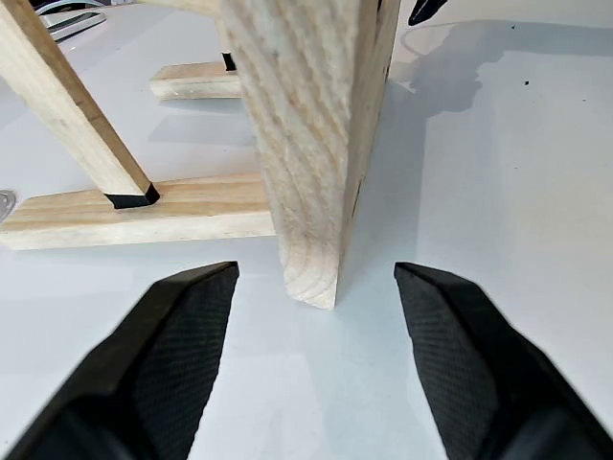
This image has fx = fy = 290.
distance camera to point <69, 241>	0.191 m.
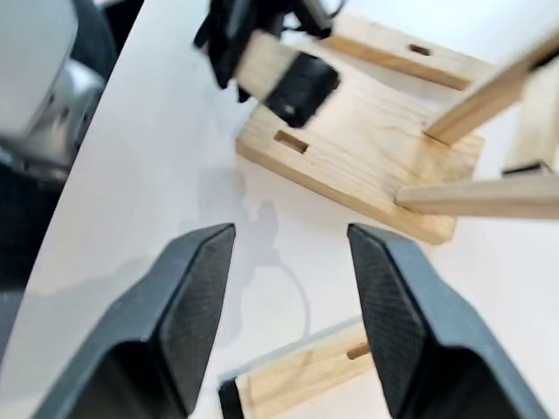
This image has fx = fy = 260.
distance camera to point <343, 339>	0.228 m.
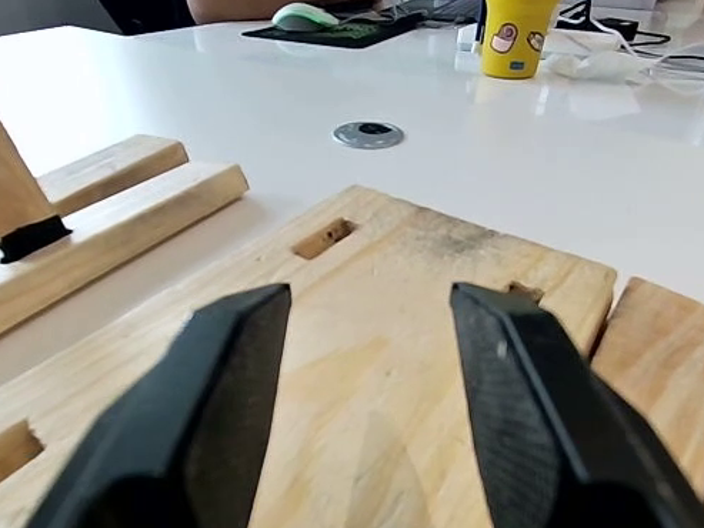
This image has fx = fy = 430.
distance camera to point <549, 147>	0.342 m.
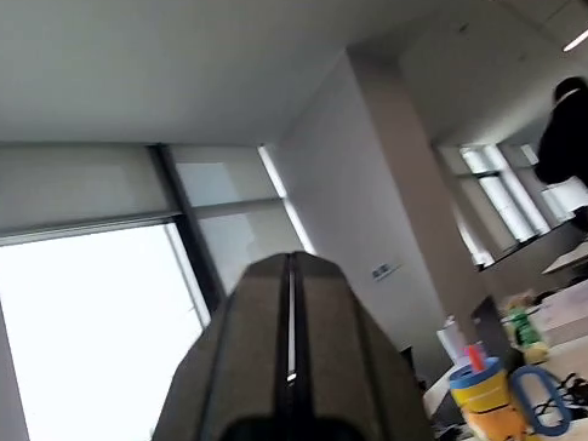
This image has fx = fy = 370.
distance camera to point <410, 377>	0.065 m.
